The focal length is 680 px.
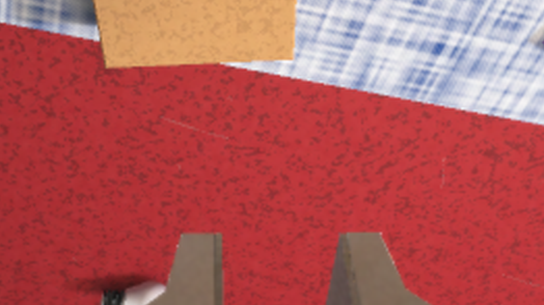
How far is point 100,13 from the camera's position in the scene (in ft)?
0.70

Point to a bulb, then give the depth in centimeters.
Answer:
(131, 297), 34.4 centimeters

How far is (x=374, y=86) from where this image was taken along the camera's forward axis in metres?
0.28

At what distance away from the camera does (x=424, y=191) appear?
0.33 metres

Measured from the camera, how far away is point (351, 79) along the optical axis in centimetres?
27.4

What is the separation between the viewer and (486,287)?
385 millimetres

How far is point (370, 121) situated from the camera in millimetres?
291

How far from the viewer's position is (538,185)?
329mm
